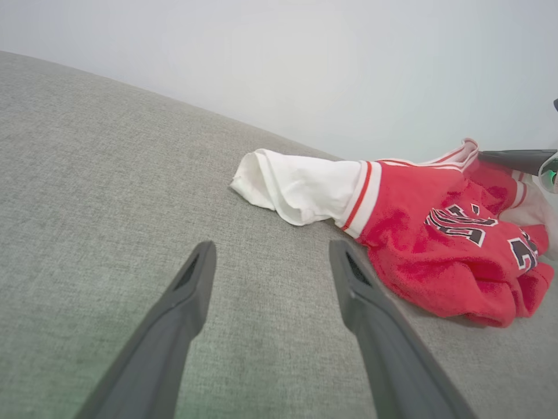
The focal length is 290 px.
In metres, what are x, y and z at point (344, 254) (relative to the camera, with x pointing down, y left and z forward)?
(0.015, -0.021, 0.093)

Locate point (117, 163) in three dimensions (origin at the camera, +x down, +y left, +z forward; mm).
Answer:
(-33, 119, 206)

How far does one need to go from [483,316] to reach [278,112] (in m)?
0.396

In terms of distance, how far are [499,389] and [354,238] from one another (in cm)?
13.3

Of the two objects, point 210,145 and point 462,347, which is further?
point 210,145

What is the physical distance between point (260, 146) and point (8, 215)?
211 millimetres

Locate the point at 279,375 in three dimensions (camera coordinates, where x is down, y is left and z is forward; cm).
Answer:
(8.0, 0.0, 14.0)

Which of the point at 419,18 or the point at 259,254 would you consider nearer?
the point at 259,254

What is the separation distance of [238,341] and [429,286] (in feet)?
0.431

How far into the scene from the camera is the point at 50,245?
0.145 metres

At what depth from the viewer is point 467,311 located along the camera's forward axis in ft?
0.601

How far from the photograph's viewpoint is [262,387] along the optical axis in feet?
0.439

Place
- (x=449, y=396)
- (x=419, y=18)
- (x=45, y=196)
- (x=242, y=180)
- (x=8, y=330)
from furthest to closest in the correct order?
(x=419, y=18), (x=242, y=180), (x=45, y=196), (x=8, y=330), (x=449, y=396)

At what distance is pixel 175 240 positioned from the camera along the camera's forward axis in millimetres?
173

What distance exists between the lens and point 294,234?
213 mm

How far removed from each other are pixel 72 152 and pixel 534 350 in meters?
0.383

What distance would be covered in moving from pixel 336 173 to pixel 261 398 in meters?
0.150

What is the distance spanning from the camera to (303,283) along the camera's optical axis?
0.600 feet

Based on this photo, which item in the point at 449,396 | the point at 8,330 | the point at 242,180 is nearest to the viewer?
the point at 449,396

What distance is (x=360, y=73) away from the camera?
0.449 m

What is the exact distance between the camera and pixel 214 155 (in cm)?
25.7

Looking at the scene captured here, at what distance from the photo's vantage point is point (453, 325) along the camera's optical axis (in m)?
0.204

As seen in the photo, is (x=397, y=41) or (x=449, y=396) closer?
(x=449, y=396)
